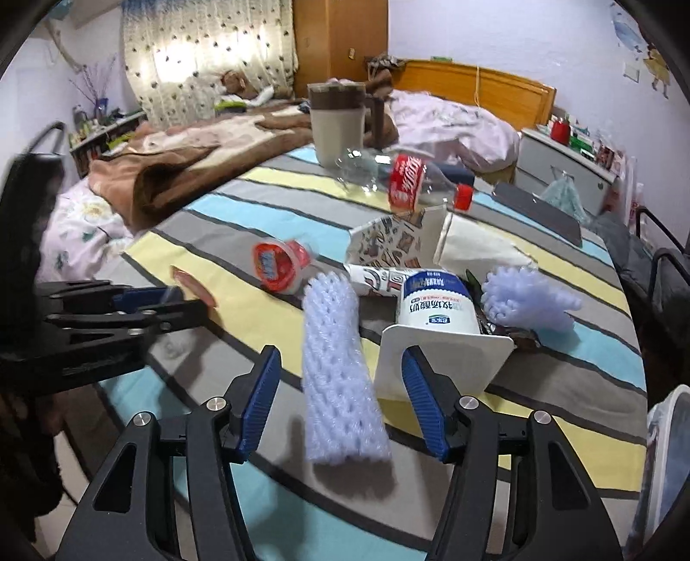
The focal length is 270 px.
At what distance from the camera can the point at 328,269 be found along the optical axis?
0.698 ft

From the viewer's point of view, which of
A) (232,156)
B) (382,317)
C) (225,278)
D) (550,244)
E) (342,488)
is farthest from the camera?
(232,156)

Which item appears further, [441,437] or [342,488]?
[342,488]

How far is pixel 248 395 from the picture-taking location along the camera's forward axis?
0.080m

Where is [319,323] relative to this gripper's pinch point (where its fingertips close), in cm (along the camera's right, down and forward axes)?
(-1.0, -1.8, 0.8)

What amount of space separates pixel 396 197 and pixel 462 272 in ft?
0.411

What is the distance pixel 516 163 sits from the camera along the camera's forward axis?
0.745 m

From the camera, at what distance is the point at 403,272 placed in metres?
0.175

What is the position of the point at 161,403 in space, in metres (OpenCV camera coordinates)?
(-0.108, 0.071, 0.126)

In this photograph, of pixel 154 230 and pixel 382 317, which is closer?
pixel 382 317

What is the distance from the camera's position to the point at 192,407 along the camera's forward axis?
5.02 inches

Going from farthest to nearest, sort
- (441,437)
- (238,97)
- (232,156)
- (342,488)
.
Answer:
1. (238,97)
2. (232,156)
3. (342,488)
4. (441,437)

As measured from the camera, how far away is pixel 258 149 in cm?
53.1

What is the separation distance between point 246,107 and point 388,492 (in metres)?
2.363

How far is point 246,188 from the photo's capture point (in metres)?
0.327

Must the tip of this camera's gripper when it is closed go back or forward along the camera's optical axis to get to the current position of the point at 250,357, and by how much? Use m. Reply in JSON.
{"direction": "forward", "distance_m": 0.026}

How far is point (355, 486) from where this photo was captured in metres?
0.102

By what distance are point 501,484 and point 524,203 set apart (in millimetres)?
361

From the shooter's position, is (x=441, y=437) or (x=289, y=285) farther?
(x=289, y=285)

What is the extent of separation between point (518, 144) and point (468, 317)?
1040mm

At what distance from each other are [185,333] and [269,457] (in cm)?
10.5

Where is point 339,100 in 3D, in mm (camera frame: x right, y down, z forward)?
(3, -254, 298)

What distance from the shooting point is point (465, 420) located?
68 millimetres

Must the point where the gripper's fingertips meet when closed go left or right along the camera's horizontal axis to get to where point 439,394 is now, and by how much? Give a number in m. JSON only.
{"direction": "right", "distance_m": 0.033}

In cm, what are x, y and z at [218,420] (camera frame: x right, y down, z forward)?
(-3.6, 4.0, 6.8)

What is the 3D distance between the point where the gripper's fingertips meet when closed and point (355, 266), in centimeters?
6.9

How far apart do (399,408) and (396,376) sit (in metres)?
0.024
